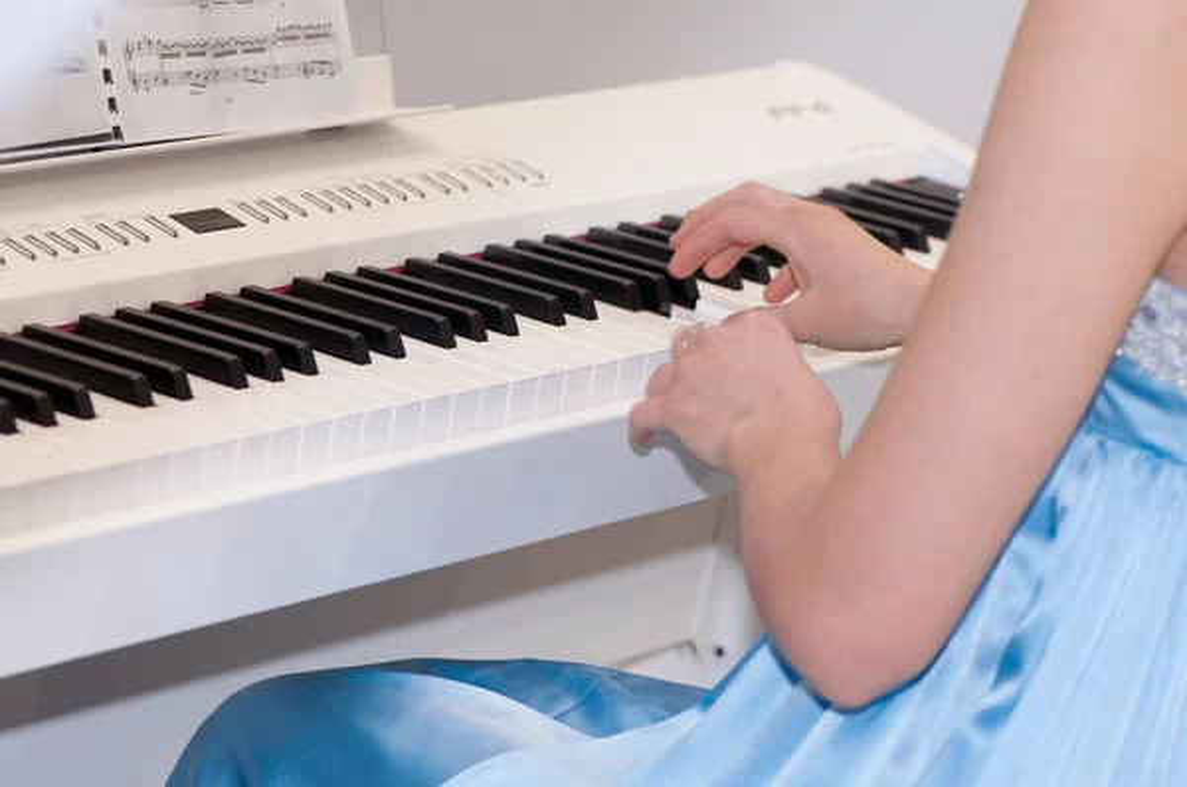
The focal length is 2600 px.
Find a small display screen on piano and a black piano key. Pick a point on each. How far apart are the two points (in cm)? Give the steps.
Small display screen on piano: pixel (206, 220), depth ≈ 135.1 cm
Black piano key: pixel (291, 327), depth ≈ 127.1 cm
Gap across the image ≈ 7.9 cm
Depth gap = 135.1 - 127.1 = 8.0 cm
Distance = sqrt(gap across the image^2 + depth gap^2) = sqrt(7.9^2 + 8.0^2) = 11.2 cm
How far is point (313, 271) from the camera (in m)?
1.35
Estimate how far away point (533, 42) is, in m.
1.81
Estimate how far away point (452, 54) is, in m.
1.76
